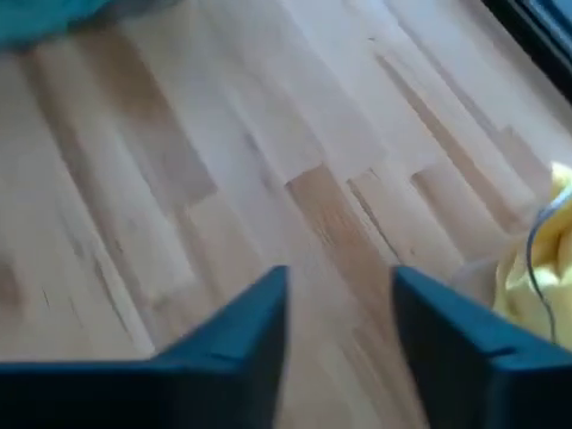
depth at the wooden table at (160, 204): 28.9 centimetres
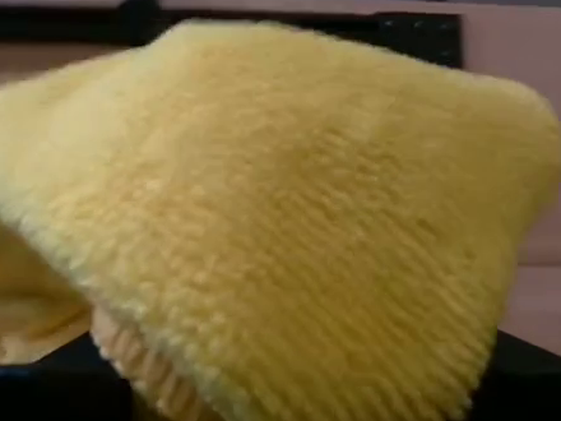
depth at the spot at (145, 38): 27.6 centimetres
